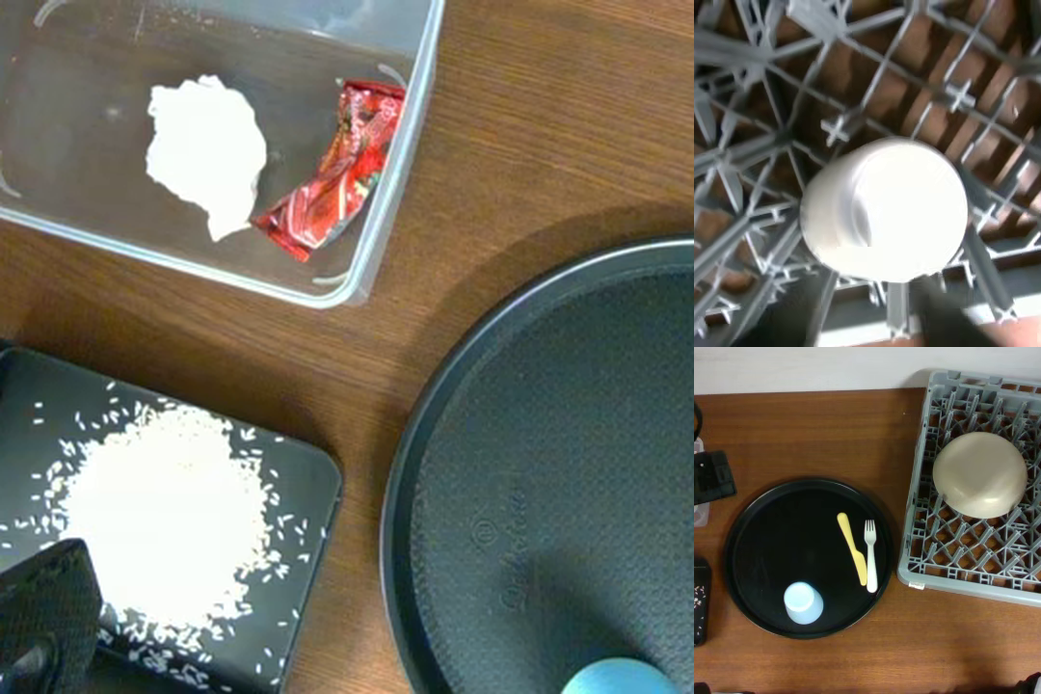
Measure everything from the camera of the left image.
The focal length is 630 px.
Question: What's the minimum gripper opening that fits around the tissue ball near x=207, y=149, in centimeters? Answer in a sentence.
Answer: A gripper closing on the tissue ball near x=207, y=149 needs an opening of about 7.5 centimeters.

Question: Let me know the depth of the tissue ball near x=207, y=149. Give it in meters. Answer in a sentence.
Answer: Along the camera's viewing axis, the tissue ball near x=207, y=149 is 0.388 meters out.

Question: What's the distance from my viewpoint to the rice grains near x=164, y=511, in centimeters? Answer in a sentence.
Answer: Measured from the camera, the rice grains near x=164, y=511 is 40.1 centimeters away.

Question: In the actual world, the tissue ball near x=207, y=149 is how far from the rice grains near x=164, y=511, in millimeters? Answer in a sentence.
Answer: The straight-line distance between the tissue ball near x=207, y=149 and the rice grains near x=164, y=511 is 231 millimeters.

